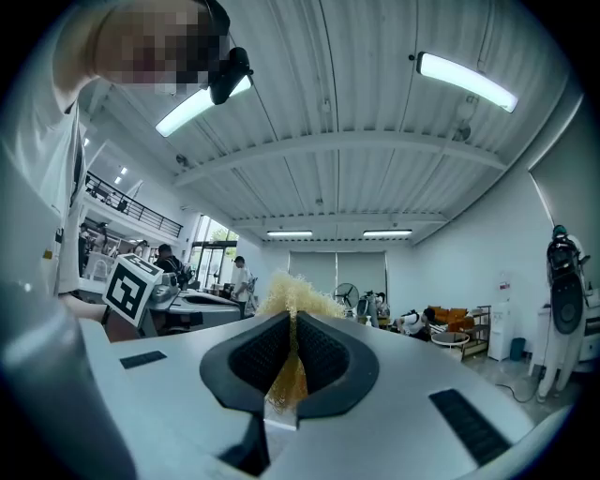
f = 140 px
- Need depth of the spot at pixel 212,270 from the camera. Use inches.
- ~204.6 inches.
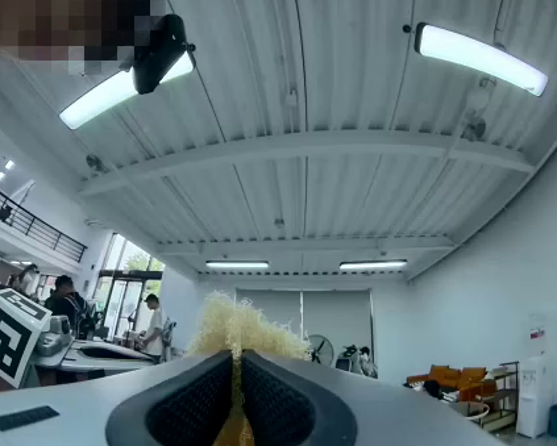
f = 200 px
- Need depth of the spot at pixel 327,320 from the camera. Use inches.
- ~166.1 inches.
